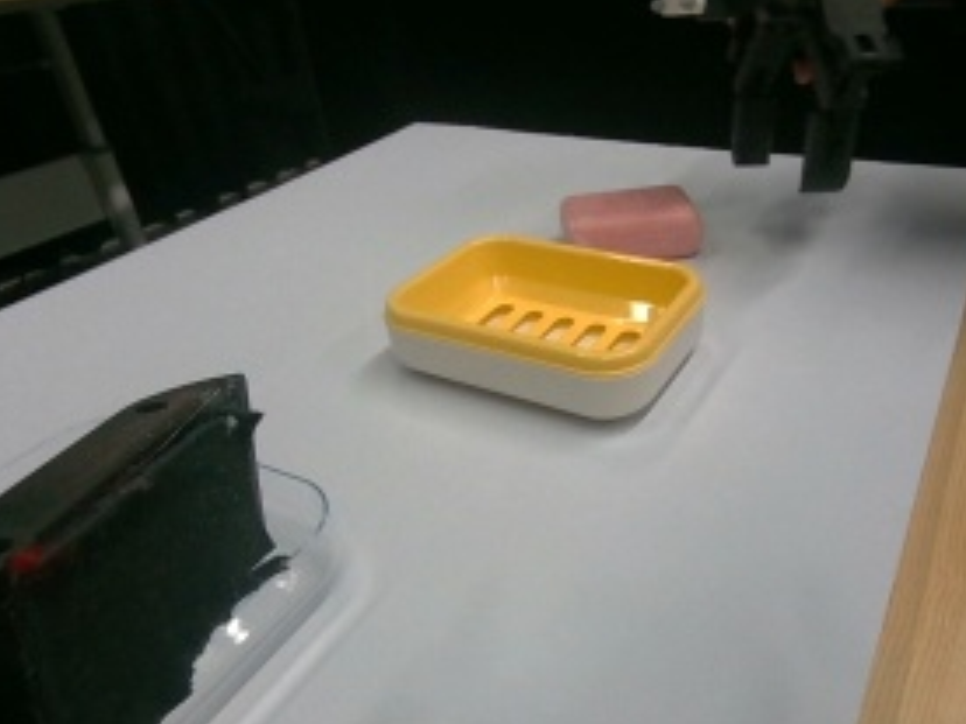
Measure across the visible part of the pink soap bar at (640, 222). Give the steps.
Real size ≈ 7.6 cm
Endpoints: (565, 222), (698, 222)
Size in pixels = 698 - 565 = 133 px
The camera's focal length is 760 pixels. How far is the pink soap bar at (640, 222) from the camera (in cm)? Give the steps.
Distance = focal length · real size / size in pixels = 760 · 7.6 / 133 = 43.4 cm
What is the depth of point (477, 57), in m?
1.54
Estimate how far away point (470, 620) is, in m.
0.24
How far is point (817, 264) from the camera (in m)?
0.43
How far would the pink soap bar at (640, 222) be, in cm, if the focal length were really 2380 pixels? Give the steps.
Distance = focal length · real size / size in pixels = 2380 · 7.6 / 133 = 136.0 cm
